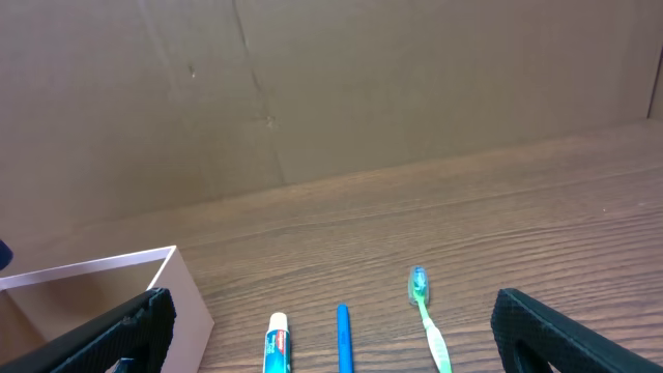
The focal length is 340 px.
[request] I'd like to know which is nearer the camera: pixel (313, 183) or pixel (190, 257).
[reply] Pixel (190, 257).
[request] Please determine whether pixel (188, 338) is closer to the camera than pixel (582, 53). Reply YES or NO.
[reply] YES.
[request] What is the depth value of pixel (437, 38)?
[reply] Around 54.1cm.
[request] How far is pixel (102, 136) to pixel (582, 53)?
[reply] Around 84.0cm.
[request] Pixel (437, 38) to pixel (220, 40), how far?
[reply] Around 35.1cm.
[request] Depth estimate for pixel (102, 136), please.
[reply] Around 59.9cm.
